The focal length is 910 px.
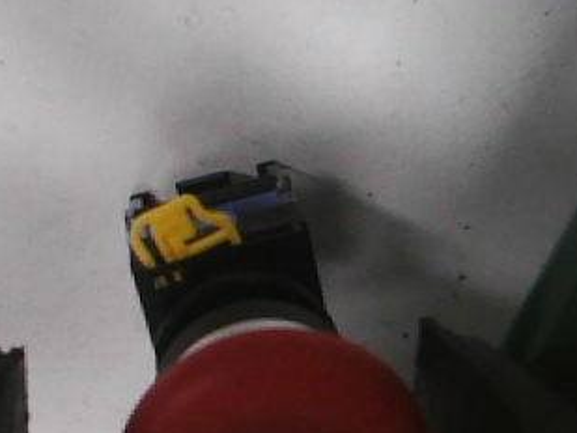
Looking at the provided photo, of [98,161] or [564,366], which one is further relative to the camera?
[98,161]

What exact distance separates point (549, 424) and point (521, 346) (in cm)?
3.1

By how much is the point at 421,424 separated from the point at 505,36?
0.090 m

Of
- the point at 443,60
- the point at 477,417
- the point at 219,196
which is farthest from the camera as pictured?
the point at 443,60

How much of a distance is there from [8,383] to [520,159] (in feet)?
0.368

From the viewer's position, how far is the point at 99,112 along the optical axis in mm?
169

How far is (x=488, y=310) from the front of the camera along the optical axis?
195 millimetres

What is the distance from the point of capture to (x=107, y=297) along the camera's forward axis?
0.180 meters

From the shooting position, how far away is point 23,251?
175mm

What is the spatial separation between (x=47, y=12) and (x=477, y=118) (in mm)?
84

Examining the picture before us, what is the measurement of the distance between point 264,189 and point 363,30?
0.124ft

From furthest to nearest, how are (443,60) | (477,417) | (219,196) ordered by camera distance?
(443,60), (219,196), (477,417)

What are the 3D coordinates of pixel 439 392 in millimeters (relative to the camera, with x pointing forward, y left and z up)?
(123, -20, -23)

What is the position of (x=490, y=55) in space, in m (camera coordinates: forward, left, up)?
(0.178, -0.038, 0.031)

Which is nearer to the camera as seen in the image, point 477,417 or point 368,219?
point 477,417

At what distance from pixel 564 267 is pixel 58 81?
0.094m

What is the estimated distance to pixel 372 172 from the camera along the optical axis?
18.1cm

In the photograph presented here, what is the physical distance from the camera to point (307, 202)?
0.181 metres

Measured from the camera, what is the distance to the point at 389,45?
6.85 inches

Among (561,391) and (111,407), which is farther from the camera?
(111,407)

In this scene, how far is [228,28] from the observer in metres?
0.168

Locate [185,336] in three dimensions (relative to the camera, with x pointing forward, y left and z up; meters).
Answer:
(0.132, 0.015, -0.017)

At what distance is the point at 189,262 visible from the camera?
0.469 ft
